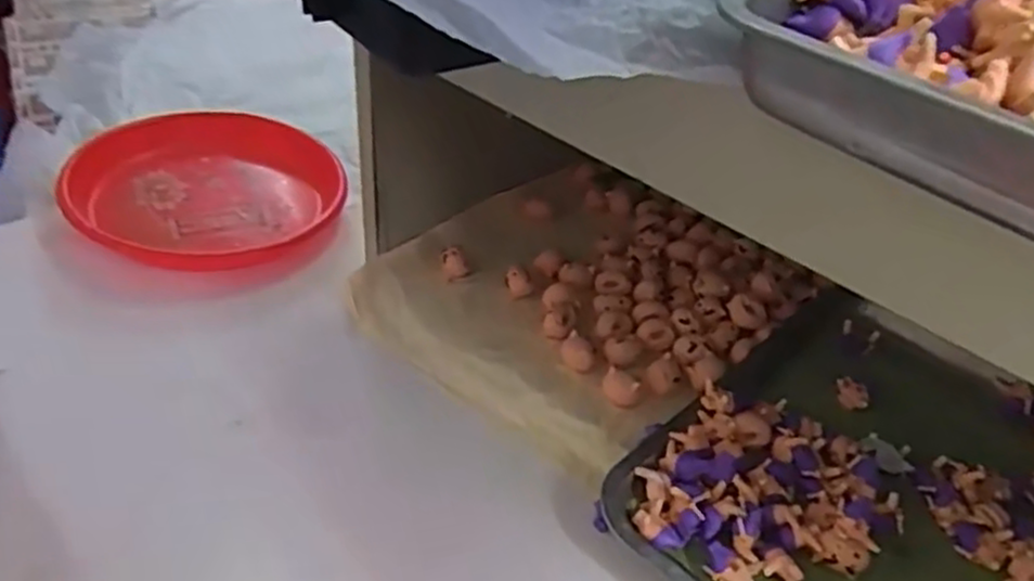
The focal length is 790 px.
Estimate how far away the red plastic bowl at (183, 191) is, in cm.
76.4
